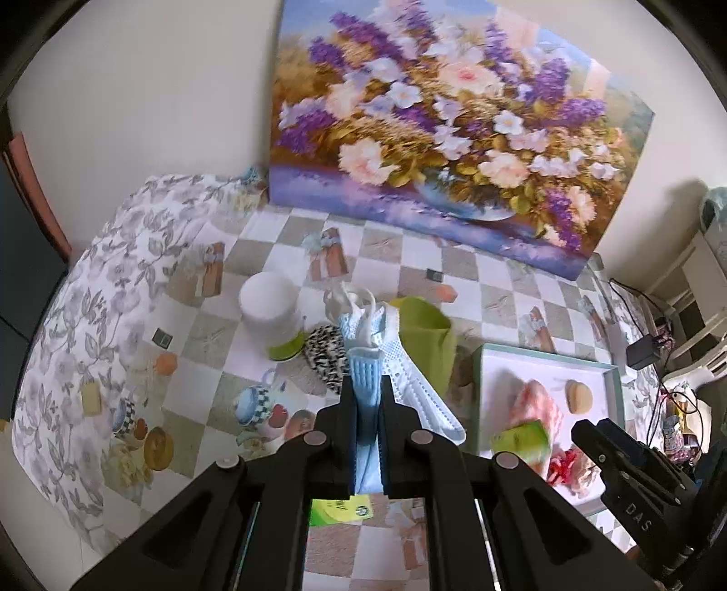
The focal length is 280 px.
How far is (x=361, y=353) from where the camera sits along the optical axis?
11.0 cm

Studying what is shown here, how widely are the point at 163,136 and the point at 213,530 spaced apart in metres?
0.678

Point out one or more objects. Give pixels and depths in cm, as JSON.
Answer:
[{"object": "bench", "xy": [409, 254], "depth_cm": 40.6}, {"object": "blue face mask", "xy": [365, 381], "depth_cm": 10.6}]

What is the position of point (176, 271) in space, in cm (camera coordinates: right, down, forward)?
(-25.2, -5.6, 31.7)

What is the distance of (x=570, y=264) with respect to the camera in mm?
413

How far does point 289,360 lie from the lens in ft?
1.008

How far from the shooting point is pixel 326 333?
0.999 ft

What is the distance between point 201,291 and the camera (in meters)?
0.331

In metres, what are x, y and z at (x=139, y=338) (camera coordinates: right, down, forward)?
(-0.302, 0.036, 0.287)

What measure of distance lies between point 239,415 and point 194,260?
0.224m

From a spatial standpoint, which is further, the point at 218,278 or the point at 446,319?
the point at 218,278

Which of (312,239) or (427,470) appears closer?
(427,470)

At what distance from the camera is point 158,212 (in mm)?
407

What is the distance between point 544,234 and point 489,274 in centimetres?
13.3

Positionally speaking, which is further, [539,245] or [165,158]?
[165,158]

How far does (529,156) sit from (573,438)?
0.370 meters

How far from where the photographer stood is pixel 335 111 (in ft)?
1.026

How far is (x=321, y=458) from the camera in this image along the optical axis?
0.074 m
